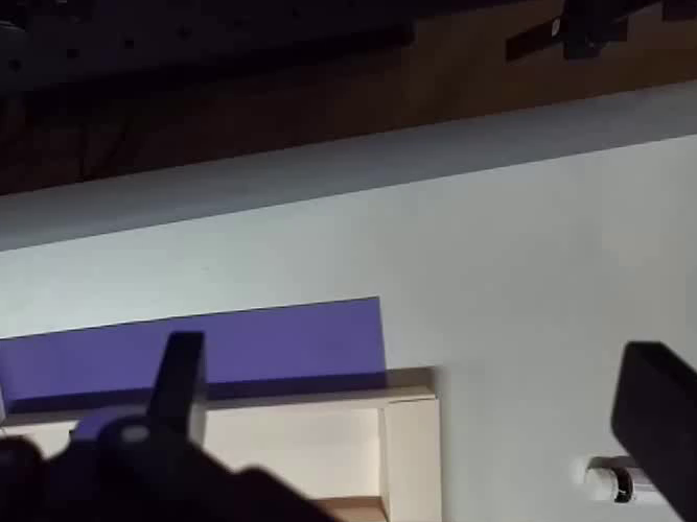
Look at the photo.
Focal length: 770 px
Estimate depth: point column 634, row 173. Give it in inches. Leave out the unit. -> 20.9
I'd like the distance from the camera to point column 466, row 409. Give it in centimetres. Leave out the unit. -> 54.0
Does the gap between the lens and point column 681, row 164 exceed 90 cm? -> no
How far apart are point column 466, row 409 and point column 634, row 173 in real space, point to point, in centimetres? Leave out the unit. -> 19.3
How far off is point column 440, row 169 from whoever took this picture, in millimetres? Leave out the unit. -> 513
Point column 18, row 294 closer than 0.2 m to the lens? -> no
